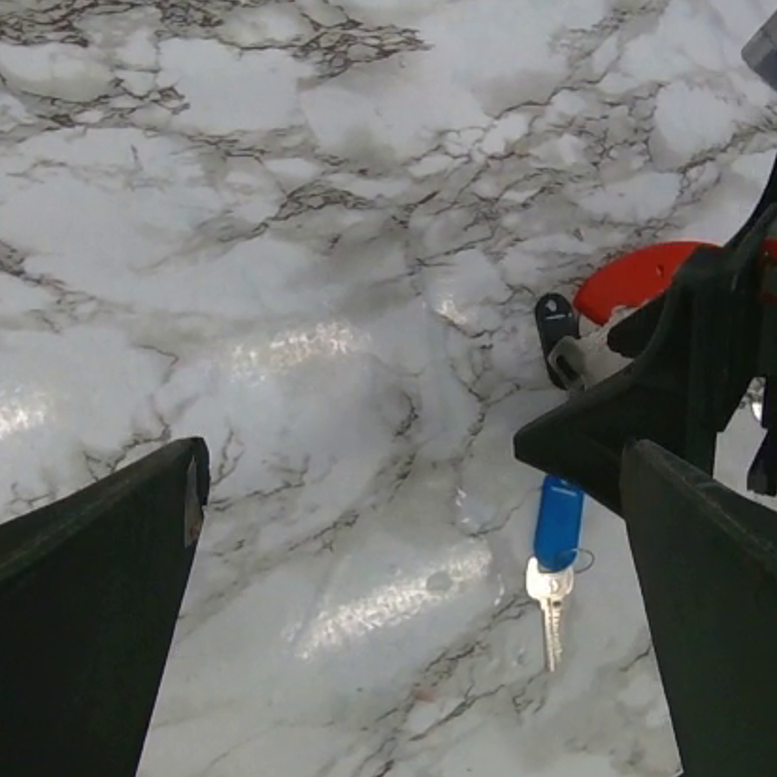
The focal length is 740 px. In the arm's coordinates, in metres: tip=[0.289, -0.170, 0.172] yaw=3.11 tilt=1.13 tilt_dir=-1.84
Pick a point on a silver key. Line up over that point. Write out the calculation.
Silver key: pixel (547, 589)
Where the gripper would land: (243, 483)
Gap right in the image ≈ 0.142 m
Gap up in the image ≈ -0.046 m
Image right, in the arm's axes = (cos(yaw), sin(yaw)) = (cos(3.11), sin(3.11)) = (-1.000, 0.032)
Image up, in the arm's axes = (-sin(yaw), cos(yaw)) = (-0.032, -1.000)
Move = gap right × image right + gap up × image up = 0.142 × (-1.000, 0.032) + (-0.046) × (-0.032, -1.000) = (-0.141, 0.051) m
Goal = tip + move = (0.289, -0.170) + (-0.141, 0.051) = (0.148, -0.119) m
Distance to move = √((-0.141)² + 0.051²) = 0.150 m
Lined up before the move (within 0.02 m)? 0.150 ≥ 0.02, so no
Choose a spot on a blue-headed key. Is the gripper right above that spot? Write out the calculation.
Blue-headed key: pixel (561, 504)
Where the gripper would land: (243, 483)
Gap right in the image ≈ 0.147 m
Gap up in the image ≈ -0.007 m
Image right, in the arm's axes = (cos(yaw), sin(yaw)) = (cos(3.11), sin(3.11)) = (-1.000, 0.032)
Image up, in the arm's axes = (-sin(yaw), cos(yaw)) = (-0.032, -1.000)
Move = gap right × image right + gap up × image up = 0.147 × (-1.000, 0.032) + (-0.007) × (-0.032, -1.000) = (-0.147, 0.012) m
Goal = tip + move = (0.289, -0.170) + (-0.147, 0.012) = (0.142, -0.158) m
Distance to move = √((-0.147)² + 0.012²) = 0.147 m
Lined up (within 0.02 m)? 0.147 ≥ 0.02, so no
